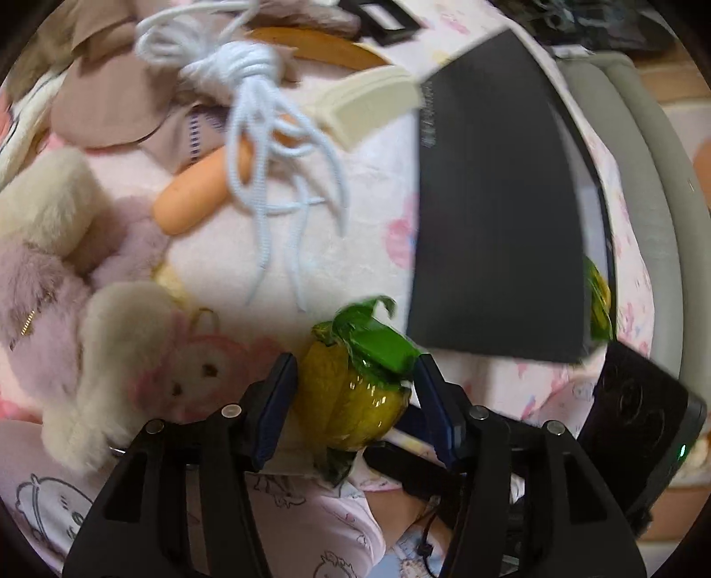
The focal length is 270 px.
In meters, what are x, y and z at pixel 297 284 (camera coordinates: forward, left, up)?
(0.136, 0.028, 0.003)

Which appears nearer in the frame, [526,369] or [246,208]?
[246,208]

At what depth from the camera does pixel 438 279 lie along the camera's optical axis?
0.164 meters

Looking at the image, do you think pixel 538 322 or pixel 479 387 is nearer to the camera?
pixel 538 322

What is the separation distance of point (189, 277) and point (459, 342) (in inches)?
5.67

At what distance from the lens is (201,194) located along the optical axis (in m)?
0.100

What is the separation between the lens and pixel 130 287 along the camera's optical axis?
0.090 meters

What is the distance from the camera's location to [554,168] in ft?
0.334

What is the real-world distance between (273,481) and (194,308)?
0.108m

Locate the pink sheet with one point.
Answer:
[356, 249]

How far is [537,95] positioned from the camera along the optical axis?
0.343 ft

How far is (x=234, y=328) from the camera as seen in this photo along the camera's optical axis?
0.393 ft

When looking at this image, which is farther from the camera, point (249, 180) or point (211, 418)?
point (249, 180)

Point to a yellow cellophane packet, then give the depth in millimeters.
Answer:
(351, 403), 105 millimeters

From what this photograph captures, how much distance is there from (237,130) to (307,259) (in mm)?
74

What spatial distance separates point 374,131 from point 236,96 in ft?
0.313

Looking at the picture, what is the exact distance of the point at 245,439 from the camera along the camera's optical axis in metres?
0.067

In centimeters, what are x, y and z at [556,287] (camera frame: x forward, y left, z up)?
(10.1, -9.4, 0.1)

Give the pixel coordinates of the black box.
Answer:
(498, 214)

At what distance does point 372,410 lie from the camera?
105 mm
